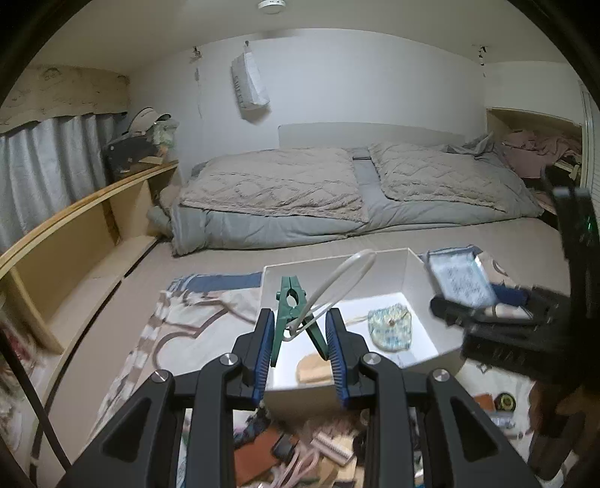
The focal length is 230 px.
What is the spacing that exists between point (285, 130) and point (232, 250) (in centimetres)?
67.0

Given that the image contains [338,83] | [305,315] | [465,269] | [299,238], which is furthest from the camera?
[338,83]

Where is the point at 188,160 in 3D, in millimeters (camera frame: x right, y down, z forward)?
(-585, -516, 1055)

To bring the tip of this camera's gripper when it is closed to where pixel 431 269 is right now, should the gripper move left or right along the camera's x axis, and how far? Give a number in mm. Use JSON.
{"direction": "right", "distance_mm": 115}

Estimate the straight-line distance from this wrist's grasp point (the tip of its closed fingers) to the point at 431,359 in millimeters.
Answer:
202

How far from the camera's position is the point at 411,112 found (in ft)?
3.20

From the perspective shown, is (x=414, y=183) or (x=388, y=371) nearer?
(x=388, y=371)

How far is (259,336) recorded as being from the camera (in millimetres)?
93

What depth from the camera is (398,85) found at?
899mm

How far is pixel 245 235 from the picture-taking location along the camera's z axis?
763 mm

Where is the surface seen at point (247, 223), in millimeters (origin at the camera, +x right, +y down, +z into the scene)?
(-172, -115, 766)

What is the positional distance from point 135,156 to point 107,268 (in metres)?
0.54

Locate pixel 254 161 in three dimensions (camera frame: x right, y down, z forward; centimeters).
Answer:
(-18.8, -41.1, 91.6)

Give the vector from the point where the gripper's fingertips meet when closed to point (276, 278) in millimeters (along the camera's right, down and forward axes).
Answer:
(-42, 8, 325)

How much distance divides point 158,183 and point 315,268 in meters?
1.14

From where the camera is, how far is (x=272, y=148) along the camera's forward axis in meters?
1.07

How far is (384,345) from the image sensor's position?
36.8 centimetres

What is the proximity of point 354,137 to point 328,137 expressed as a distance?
137mm

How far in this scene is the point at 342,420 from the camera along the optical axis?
10.08 inches

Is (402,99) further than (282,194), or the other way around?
(402,99)

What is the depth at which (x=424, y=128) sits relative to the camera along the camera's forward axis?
1.01 metres

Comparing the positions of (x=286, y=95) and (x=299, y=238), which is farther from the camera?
(x=286, y=95)

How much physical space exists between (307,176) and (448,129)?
995 millimetres

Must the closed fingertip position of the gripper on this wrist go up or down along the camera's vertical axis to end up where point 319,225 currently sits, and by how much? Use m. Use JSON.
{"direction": "up", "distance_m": 0.146}

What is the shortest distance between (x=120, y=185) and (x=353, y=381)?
2.889 feet

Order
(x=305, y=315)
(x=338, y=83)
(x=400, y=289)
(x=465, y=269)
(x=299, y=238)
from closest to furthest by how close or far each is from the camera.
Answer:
(x=305, y=315), (x=465, y=269), (x=400, y=289), (x=299, y=238), (x=338, y=83)

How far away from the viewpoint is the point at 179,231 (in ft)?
2.35
